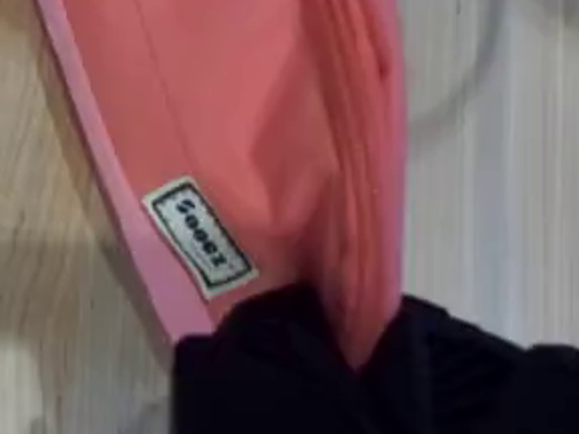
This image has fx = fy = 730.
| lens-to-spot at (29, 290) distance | 22.8 cm |
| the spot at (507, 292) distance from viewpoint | 29.7 cm |
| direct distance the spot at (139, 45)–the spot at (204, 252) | 6.2 cm |
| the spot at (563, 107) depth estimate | 32.2 cm |
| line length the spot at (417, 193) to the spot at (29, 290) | 14.8 cm |
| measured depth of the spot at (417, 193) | 29.0 cm |
